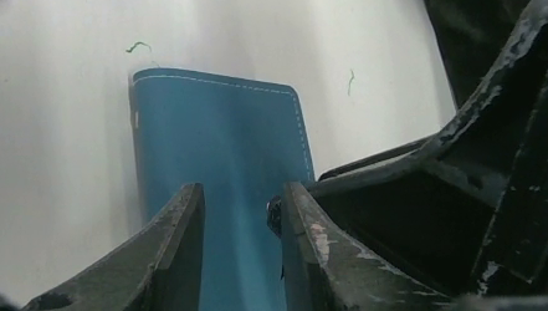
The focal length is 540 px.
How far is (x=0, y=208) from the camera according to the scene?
15.1 centimetres

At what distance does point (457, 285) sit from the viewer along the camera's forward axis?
0.132 m

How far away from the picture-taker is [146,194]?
178mm

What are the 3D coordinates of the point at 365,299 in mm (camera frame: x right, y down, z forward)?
(12, 19, 73)

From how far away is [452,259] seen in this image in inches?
5.11

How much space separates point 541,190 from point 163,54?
14.9cm

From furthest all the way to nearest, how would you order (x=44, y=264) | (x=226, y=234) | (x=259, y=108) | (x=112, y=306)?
(x=259, y=108), (x=226, y=234), (x=44, y=264), (x=112, y=306)

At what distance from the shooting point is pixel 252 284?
0.188m

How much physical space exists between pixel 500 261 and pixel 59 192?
0.125 metres

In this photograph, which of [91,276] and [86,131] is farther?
[86,131]

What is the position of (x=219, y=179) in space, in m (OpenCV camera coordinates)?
(-0.020, 0.008, 0.190)

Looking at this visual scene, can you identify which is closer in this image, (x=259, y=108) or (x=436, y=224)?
(x=436, y=224)

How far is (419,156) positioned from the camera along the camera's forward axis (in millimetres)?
118

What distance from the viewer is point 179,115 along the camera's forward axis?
18.7 centimetres

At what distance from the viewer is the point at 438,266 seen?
0.440ft

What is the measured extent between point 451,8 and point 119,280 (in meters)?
0.349

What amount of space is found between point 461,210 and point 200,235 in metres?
0.061

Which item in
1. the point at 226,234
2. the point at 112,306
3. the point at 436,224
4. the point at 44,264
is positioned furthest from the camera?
the point at 226,234

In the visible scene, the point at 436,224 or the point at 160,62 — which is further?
the point at 160,62

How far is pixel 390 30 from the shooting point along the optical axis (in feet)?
1.125

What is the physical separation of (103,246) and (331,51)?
16.8 cm

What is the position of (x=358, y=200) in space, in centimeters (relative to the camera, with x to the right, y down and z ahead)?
(2.3, 1.2, 14.8)

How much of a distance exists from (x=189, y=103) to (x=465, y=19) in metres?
0.253
